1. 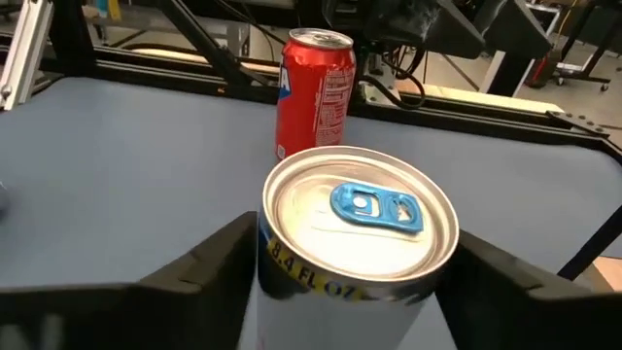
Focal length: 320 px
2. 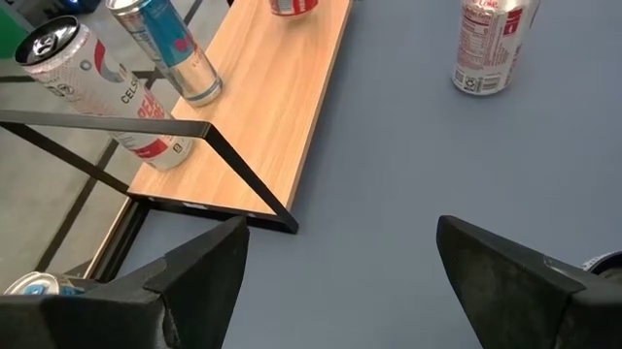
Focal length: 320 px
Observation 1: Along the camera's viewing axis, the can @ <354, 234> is 77 mm out.
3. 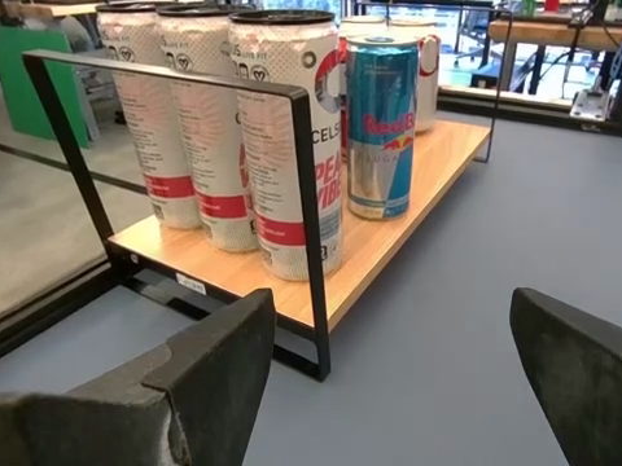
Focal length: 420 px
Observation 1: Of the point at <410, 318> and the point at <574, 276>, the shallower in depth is the point at <410, 318>.
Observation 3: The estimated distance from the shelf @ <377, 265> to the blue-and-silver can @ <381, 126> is 102 mm.
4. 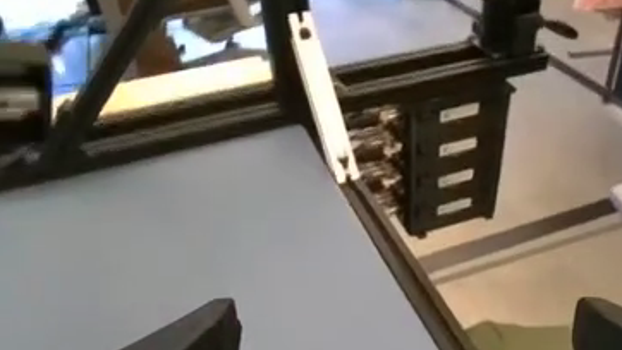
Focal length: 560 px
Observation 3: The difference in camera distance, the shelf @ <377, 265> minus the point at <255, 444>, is 58 mm.
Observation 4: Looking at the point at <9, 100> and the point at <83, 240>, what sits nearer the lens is the point at <9, 100>.
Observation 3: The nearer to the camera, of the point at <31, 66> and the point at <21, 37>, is the point at <31, 66>.
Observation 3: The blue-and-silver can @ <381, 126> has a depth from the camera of 302 mm.
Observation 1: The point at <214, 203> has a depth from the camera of 262 mm.
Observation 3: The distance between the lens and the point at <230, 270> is 306 mm.
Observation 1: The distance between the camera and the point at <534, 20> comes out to 222 mm.
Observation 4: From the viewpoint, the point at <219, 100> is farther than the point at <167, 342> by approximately 454 mm.
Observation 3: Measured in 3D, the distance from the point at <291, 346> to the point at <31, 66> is 244 mm.
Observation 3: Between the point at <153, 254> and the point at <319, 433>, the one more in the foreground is the point at <319, 433>.
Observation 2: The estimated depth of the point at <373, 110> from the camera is 397 mm.
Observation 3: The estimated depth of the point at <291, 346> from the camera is 309 mm.
